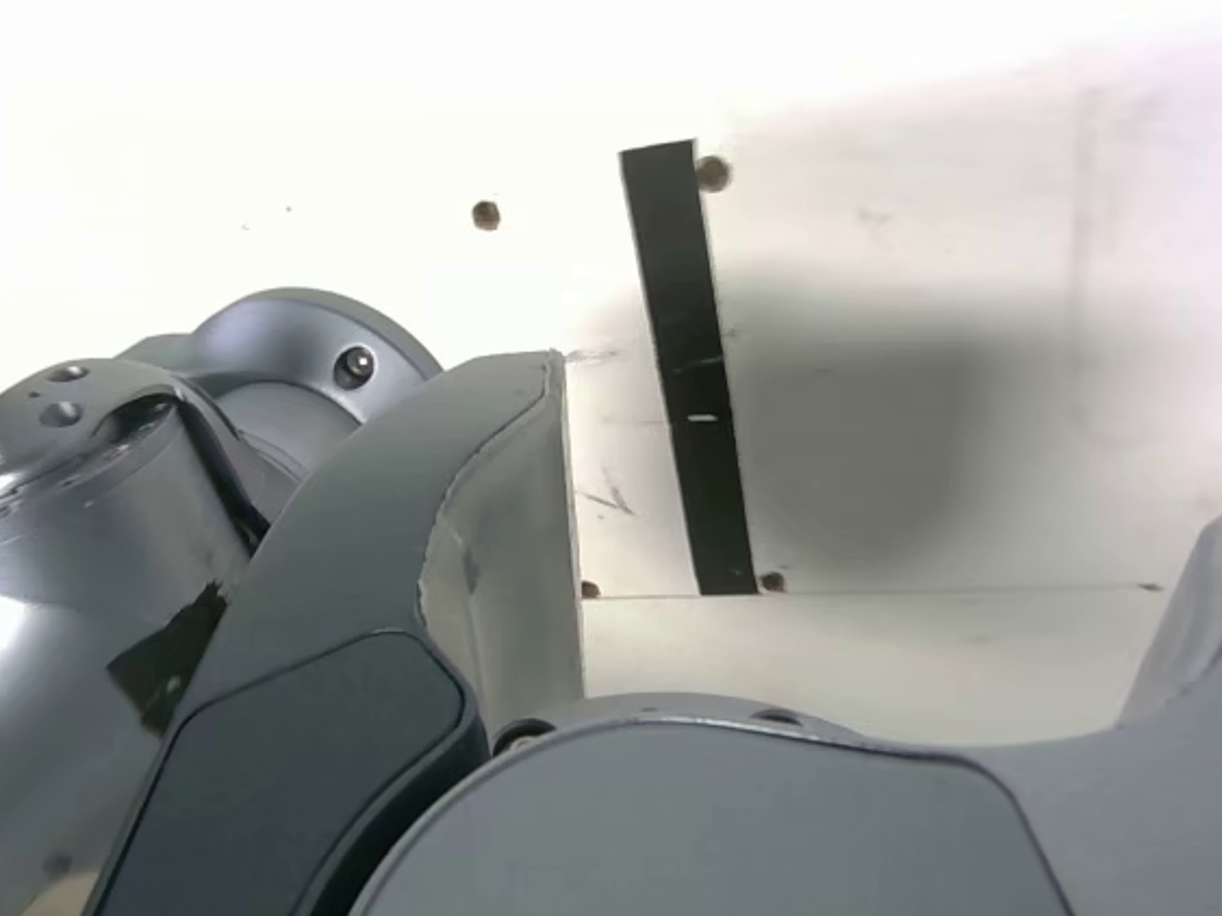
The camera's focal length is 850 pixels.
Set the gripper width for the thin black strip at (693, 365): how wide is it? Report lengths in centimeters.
2 centimeters
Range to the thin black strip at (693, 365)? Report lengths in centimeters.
25 centimeters
